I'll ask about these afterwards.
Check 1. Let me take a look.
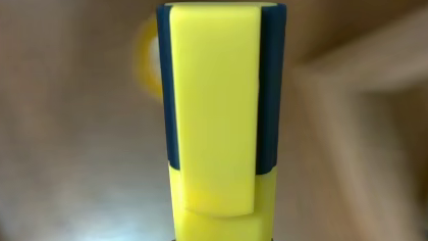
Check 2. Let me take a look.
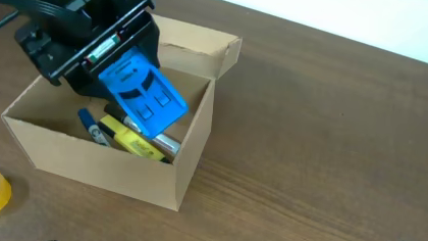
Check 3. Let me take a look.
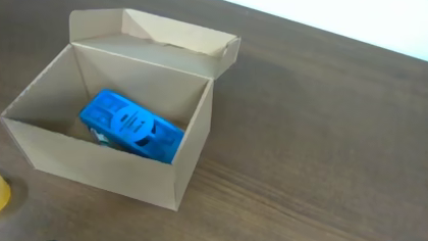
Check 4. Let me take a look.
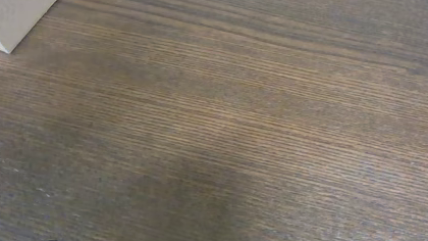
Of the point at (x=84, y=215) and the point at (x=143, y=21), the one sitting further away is the point at (x=143, y=21).
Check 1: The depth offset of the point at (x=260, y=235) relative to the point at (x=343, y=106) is -12.4 cm.
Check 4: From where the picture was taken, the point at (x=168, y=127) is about 20.9 cm away.
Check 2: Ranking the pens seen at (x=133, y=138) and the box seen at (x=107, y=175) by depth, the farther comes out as the pens.
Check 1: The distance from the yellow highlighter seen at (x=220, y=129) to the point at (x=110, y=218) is 18.8 cm.
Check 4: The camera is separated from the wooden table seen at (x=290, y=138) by 20.6 cm.
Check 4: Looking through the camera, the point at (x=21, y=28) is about 23.8 cm away.
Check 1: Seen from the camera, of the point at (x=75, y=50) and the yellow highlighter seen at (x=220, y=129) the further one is the point at (x=75, y=50).
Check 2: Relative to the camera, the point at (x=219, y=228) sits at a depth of 38.6 cm.
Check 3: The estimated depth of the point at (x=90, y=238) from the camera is 37.0 cm.
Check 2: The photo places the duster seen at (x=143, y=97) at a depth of 33.1 cm.
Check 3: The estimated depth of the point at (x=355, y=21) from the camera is 63.2 cm.
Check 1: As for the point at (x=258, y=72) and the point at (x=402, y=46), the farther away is the point at (x=402, y=46).
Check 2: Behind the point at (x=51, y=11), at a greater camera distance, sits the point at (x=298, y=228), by 16.9 cm.
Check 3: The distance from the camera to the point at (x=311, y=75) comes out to 57.4 cm.
